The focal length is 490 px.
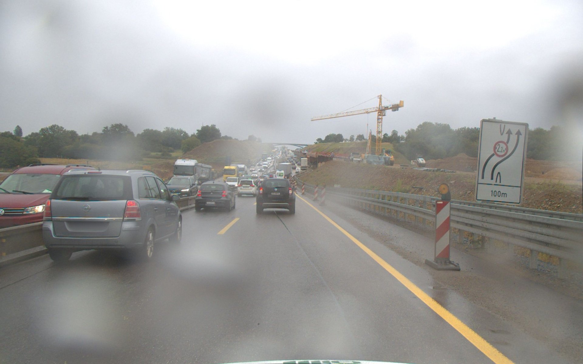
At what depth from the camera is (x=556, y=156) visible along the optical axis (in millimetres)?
12145

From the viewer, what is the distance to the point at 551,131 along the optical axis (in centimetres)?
1214

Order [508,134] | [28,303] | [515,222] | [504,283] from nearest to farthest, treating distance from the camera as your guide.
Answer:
[28,303]
[504,283]
[515,222]
[508,134]

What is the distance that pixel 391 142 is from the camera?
9283 millimetres

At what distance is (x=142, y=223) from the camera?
25.8 feet

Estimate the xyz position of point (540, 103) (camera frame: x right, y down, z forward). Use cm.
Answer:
(608, -179, 1223)

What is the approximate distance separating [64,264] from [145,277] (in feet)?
4.05

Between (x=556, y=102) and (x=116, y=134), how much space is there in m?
10.3

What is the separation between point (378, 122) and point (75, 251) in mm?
5661

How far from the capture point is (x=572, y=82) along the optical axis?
1192 cm

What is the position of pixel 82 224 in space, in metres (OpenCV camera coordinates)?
(-3.35, 0.67, 7.67)

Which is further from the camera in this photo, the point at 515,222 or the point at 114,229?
the point at 515,222

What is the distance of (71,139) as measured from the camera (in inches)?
302

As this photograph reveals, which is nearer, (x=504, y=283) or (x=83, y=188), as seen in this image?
(x=83, y=188)

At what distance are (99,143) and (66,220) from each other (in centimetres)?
124

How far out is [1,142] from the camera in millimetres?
11660

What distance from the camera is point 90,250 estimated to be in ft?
25.0

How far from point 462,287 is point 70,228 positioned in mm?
6701

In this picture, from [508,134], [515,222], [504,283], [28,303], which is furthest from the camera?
[508,134]

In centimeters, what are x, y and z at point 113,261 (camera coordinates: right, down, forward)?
(-285, 122, 764)

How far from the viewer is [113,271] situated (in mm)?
7693

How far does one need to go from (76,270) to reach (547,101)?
36.5ft
